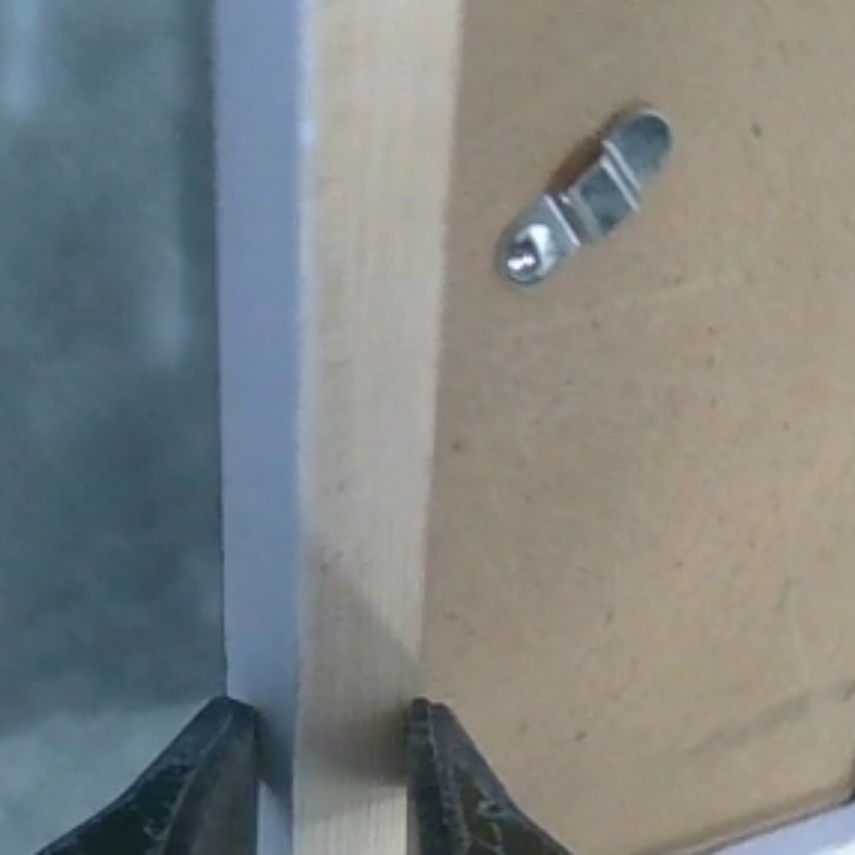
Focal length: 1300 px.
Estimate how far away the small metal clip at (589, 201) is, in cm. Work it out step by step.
Actual size ~ 2.4 cm
Edge pixels: (512, 281), (664, 124)
Size in the image = sqrt((664 - 512)**2 + (281 - 124)**2) = 219 px
Distance from the camera = focal length * actual size / size in the image = 1300 * 2.4 / 219 = 14.2 cm
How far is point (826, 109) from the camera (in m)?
0.154
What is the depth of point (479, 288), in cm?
14.4
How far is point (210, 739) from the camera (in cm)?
12.5
